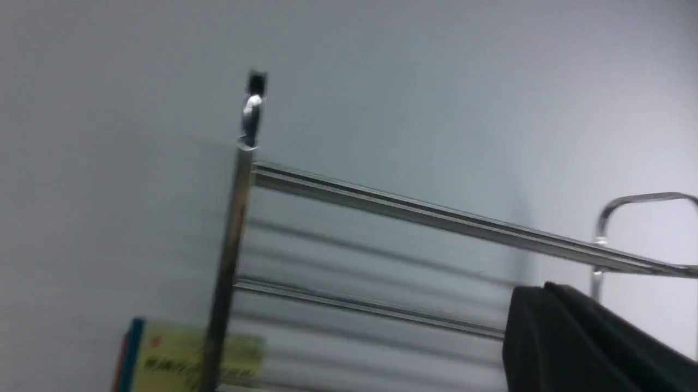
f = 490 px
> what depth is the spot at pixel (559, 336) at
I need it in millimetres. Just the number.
95
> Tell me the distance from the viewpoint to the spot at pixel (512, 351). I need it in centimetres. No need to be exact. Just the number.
11
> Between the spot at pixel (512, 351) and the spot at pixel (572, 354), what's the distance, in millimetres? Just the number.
23
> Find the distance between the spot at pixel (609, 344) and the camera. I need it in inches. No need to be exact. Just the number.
4
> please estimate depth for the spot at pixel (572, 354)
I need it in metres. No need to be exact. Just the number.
0.09
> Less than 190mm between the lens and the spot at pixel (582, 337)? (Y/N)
Y
